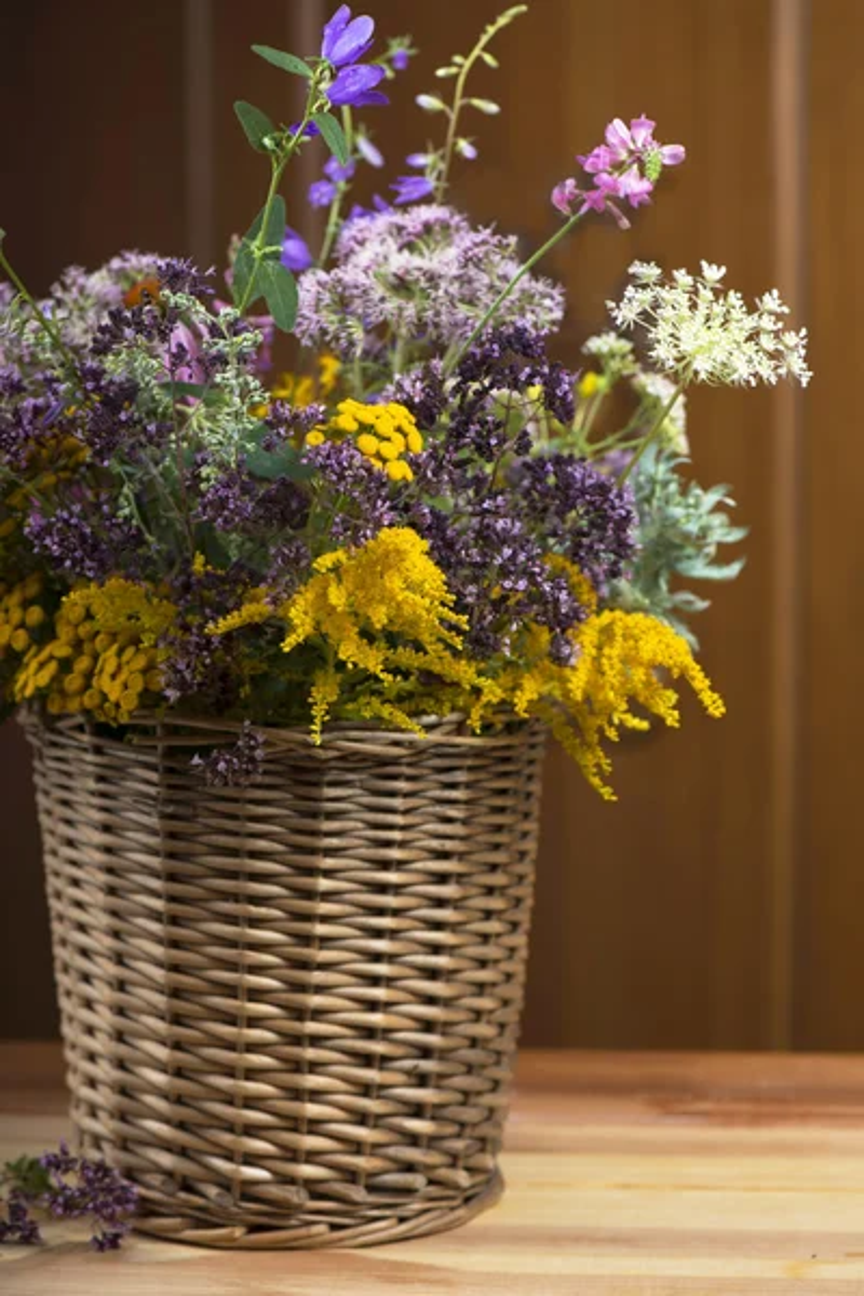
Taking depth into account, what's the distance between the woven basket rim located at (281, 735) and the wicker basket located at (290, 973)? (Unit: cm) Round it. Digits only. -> 10
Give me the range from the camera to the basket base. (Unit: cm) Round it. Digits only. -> 104
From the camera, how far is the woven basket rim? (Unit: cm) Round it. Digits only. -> 100
